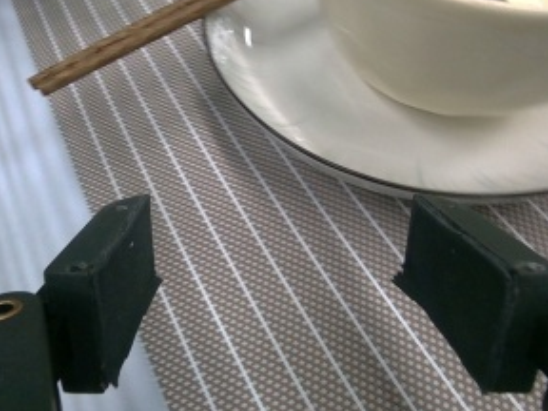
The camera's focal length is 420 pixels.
depth at the spot at (307, 225):
150 millimeters
the spot at (389, 398) compared to the spot at (179, 158), nearer:
the spot at (389, 398)
the spot at (21, 225) camera distance:
155 millimeters
dist the spot at (389, 398) to the spot at (257, 223):
69 millimeters
the spot at (257, 223) depth estimate:
151 millimeters
which nearer the spot at (491, 27) or the spot at (217, 204):
the spot at (491, 27)
distance the spot at (307, 225) to the spot at (491, 27):
81 millimeters
